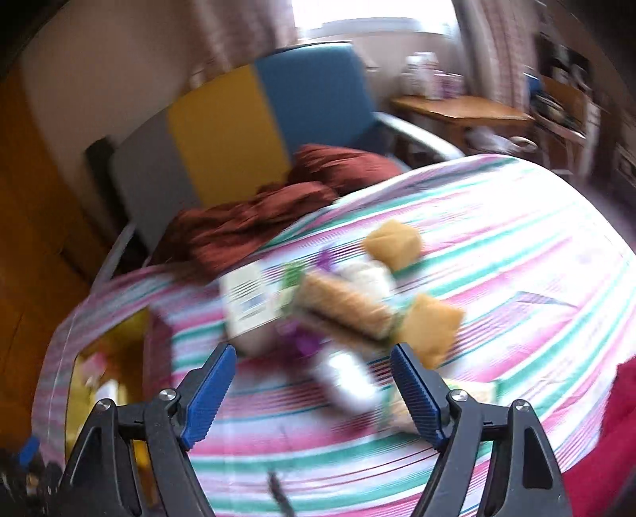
Is it the point at (415, 329) or the point at (427, 381) that's closer to the camera?
The point at (427, 381).
What's the range from the camera to the point at (233, 299)? (Unit: metres)
Approx. 0.285 meters.
Find the distance between the point at (251, 377) and the point at (461, 298). (Unit: metres)
Approx. 0.274 meters.
The point at (462, 219) and the point at (342, 89): how much farther off is the second one? (Unit: metres)
Approx. 0.366 meters.
For this image, is the point at (251, 377) less than 0.4 meters away from the camera? Return a boolean.
True
Compute the norm of the vector from the point at (427, 381) to the point at (342, 89). (Unit: metres)
Approx. 0.983 meters.
At what distance from the camera does the point at (461, 298) appear? (Unit: metres)
Approx. 0.266 meters.
